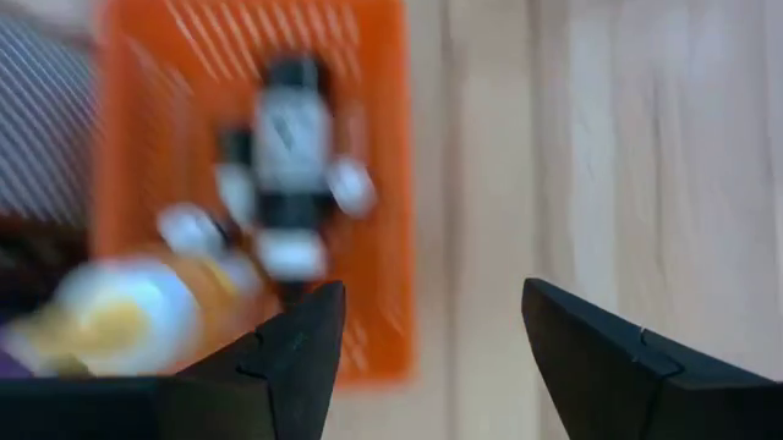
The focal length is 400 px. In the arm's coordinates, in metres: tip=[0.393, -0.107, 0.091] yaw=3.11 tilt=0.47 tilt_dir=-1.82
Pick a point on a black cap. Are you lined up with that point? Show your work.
Black cap: pixel (300, 72)
Spot straight below the gripper: (411, 286)
Gap right in the picture ~ -0.045 m
Gap up in the picture ~ 0.091 m
Picture right, in the arm's axes = (cos(yaw), sin(yaw)) = (cos(3.11), sin(3.11)) = (-1.000, 0.032)
Picture up, in the arm's axes = (-sin(yaw), cos(yaw)) = (-0.032, -1.000)
Move = gap right * picture right + gap up * picture up = -0.045 * (-1.000, 0.032) + 0.091 * (-0.032, -1.000) = (0.042, -0.092) m
New position = tip + move = (0.393, -0.107) + (0.042, -0.092) = (0.435, -0.199) m
Length of the move = sqrt(0.042**2 + (-0.092)**2) = 0.101 m
Lined up (within 0.02 m)? 0.101 >= 0.02, so no
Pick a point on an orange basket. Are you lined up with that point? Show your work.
Orange basket: pixel (186, 48)
Spot straight below the gripper: (411, 286)
Gap right in the picture ~ -0.094 m
Gap up in the picture ~ 0.101 m
Picture right, in the arm's axes = (cos(yaw), sin(yaw)) = (cos(3.11), sin(3.11)) = (-1.000, 0.032)
Picture up, in the arm's axes = (-sin(yaw), cos(yaw)) = (-0.032, -1.000)
Move = gap right * picture right + gap up * picture up = -0.094 * (-1.000, 0.032) + 0.101 * (-0.032, -1.000) = (0.091, -0.104) m
New position = tip + move = (0.393, -0.107) + (0.091, -0.104) = (0.484, -0.211) m
Length of the move = sqrt(0.091**2 + (-0.104)**2) = 0.138 m
Lined up (within 0.02 m)? 0.138 >= 0.02, so no
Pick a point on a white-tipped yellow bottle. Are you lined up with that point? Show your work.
White-tipped yellow bottle: pixel (142, 309)
Spot straight below the gripper: (411, 286)
Gap right in the picture ~ -0.074 m
Gap up in the picture ~ -0.003 m
Picture right, in the arm's axes = (cos(yaw), sin(yaw)) = (cos(3.11), sin(3.11)) = (-1.000, 0.032)
Picture up, in the arm's axes = (-sin(yaw), cos(yaw)) = (-0.032, -1.000)
Move = gap right * picture right + gap up * picture up = -0.074 * (-1.000, 0.032) + (-0.003) * (-0.032, -1.000) = (0.074, 0.001) m
New position = tip + move = (0.393, -0.107) + (0.074, 0.001) = (0.467, -0.106) m
Length of the move = sqrt(0.074**2 + 0.001**2) = 0.074 m
Lined up (within 0.02 m)? 0.074 >= 0.02, so no
